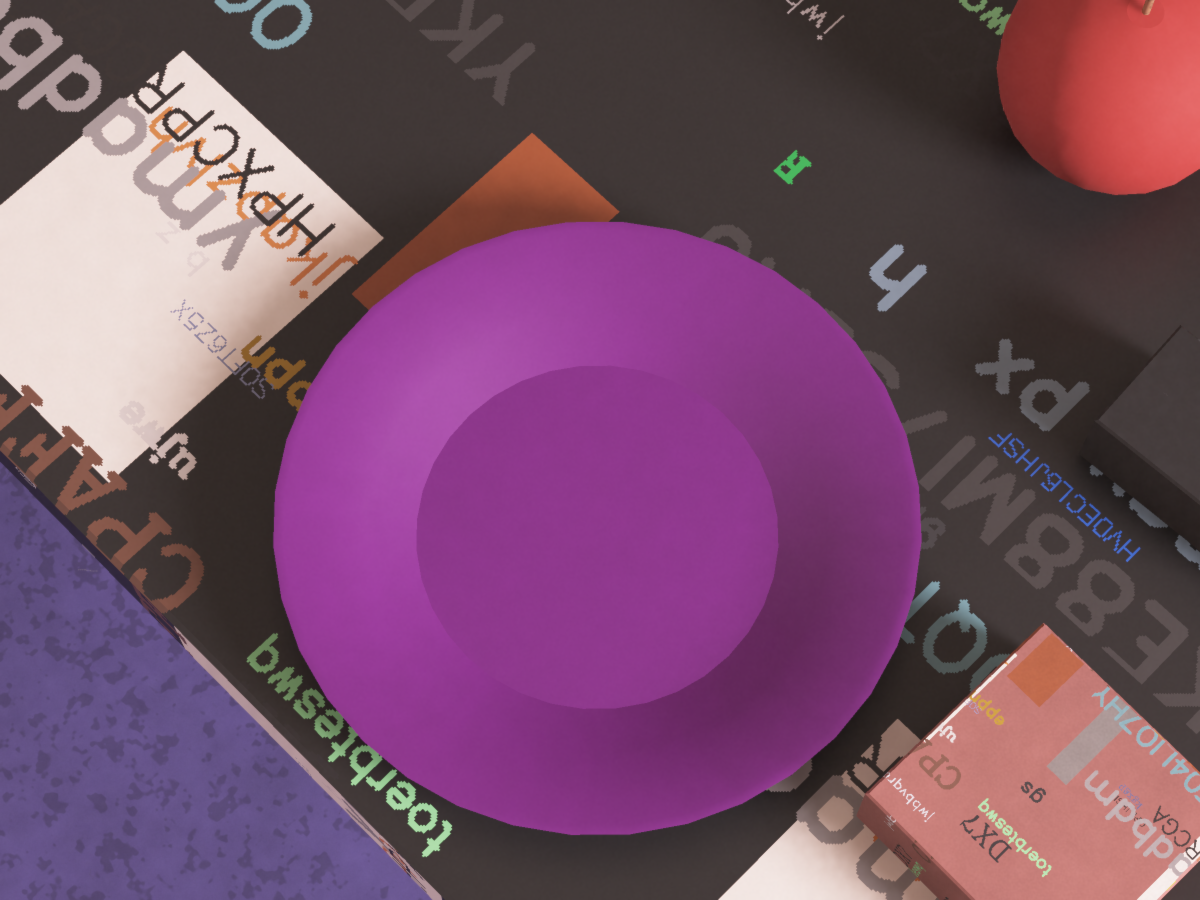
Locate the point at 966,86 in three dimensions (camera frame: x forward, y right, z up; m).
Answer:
(0.914, 0.120, 0.119)

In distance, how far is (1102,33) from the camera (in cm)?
84.1

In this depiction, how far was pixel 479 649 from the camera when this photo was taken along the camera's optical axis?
843 mm

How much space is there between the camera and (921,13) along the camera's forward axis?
3.031 ft

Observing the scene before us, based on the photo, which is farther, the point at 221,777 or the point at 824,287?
the point at 221,777

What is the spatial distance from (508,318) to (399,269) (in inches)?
1.70

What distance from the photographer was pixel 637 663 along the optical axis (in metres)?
0.842

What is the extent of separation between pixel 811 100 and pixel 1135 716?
234 mm

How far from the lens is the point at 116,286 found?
34.99 inches

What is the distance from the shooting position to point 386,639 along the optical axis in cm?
83.7

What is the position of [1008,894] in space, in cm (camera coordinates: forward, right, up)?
(79.2, 11.6, -12.6)

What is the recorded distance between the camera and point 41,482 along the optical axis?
0.866 metres

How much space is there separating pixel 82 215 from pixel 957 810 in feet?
1.109

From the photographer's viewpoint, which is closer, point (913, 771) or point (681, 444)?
point (913, 771)

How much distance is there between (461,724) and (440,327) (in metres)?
0.127

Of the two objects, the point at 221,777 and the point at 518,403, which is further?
the point at 221,777

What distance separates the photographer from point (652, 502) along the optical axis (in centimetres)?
86.0
